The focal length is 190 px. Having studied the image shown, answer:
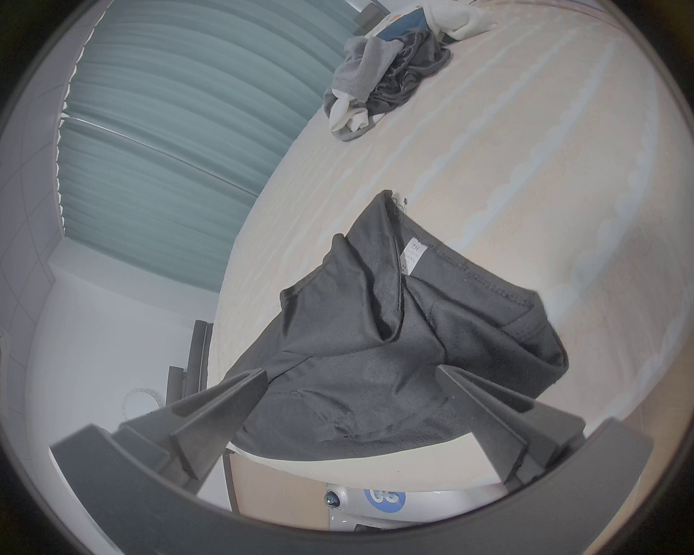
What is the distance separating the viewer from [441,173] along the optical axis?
15.2 cm

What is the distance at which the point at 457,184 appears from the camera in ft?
0.449

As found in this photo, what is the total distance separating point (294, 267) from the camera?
0.318 m

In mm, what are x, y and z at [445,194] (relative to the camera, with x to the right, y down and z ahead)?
(86, -73, 145)

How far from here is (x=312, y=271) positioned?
0.268m

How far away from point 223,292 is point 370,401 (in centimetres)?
117.0

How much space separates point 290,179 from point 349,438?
70.0 centimetres

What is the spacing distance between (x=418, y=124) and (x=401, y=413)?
1.025 feet

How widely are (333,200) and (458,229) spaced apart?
214 mm

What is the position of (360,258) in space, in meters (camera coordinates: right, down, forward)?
(0.014, -0.019, 0.189)

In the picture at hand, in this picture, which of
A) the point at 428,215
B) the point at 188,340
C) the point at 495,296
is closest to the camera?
the point at 495,296

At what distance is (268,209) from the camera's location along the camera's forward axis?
0.720m

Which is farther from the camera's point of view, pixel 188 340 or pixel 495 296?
pixel 188 340

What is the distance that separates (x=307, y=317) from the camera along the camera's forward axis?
22.1cm

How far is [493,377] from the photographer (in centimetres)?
7.8

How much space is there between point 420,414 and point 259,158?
1791mm

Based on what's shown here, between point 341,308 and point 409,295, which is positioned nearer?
point 409,295

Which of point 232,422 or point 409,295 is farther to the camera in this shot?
point 409,295

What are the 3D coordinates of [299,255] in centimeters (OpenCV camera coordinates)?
(-8.0, -3.9, 31.7)

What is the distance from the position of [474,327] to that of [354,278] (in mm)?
114

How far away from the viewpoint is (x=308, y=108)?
1.100 m

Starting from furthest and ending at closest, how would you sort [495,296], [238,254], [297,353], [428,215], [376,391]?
[238,254] > [297,353] > [428,215] > [376,391] > [495,296]

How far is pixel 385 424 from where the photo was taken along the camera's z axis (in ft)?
0.369
